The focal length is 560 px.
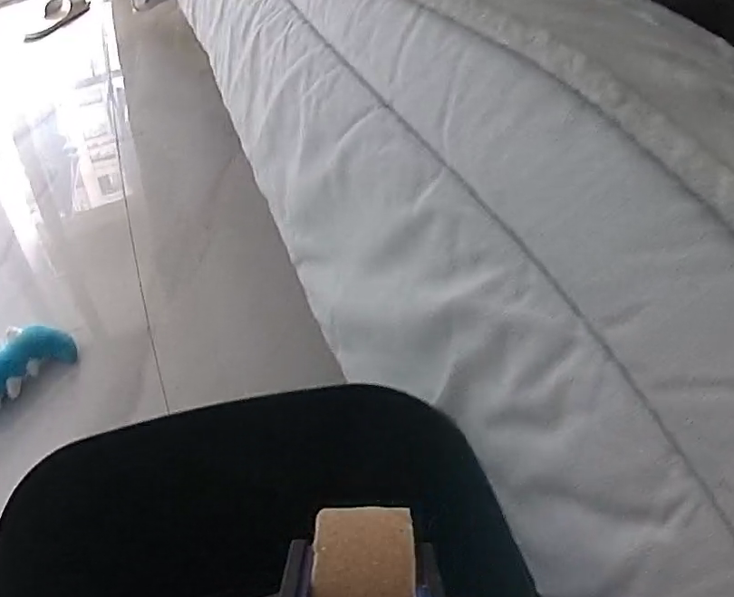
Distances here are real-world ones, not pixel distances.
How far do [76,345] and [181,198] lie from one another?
0.27 metres

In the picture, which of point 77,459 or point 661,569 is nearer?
point 661,569

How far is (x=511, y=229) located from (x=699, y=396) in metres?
0.09

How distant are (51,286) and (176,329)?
19.3cm

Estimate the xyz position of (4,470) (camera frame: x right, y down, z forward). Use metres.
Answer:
(-0.374, 0.156, 0.463)

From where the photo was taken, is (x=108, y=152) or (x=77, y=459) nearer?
(x=77, y=459)

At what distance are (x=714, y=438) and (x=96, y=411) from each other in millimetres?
552

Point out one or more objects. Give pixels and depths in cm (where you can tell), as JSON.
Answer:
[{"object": "pale grey bed", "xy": [592, 226], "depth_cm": 17.1}, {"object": "dark teal bin", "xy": [238, 506]}]

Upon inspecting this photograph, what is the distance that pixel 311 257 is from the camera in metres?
0.38

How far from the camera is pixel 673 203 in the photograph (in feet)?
0.49

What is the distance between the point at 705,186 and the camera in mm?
141

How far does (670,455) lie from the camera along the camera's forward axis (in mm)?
141

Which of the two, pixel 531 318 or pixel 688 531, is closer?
pixel 688 531

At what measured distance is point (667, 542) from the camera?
0.444 feet

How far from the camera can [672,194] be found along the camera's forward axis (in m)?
0.15

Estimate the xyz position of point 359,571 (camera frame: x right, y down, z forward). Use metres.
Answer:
(-0.001, 0.051, 0.095)

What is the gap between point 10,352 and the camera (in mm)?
512

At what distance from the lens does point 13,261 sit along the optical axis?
2.137 ft
